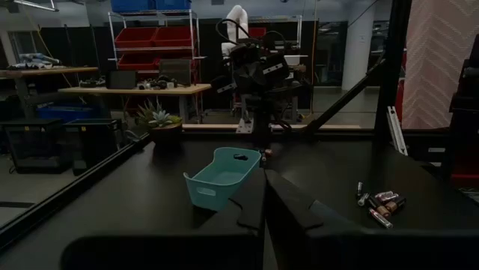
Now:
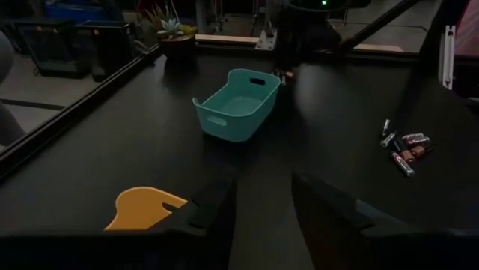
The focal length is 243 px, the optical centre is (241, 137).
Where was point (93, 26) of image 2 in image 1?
[81, 124]
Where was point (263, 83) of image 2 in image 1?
[246, 159]
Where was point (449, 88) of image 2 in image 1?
[405, 154]
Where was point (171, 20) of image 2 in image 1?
[161, 112]
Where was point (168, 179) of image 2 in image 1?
hidden
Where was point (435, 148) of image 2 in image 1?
[406, 202]
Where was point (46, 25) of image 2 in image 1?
[34, 125]
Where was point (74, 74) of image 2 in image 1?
[53, 170]
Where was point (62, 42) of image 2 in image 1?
[47, 139]
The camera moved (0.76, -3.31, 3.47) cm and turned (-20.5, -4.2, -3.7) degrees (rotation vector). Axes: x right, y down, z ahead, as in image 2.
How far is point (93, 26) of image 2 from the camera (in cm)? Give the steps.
Same point in image 1: (81, 124)
Lens distortion: small
Without the rotation = (81, 124) rotated by (20.5, 4.2, 3.7) degrees = (96, 23)
Disparity in x = 96 - 93 = 3 px, too small to triangulate
Depth ≈ 210.4 cm
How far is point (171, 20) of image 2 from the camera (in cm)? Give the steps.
Same point in image 1: (161, 112)
Lens distortion: small
Without the rotation = (161, 112) rotated by (20.5, 4.2, 3.7) degrees = (178, 13)
Disparity in x = 178 - 171 = 7 px, too small to triangulate
Depth ≈ 60.1 cm
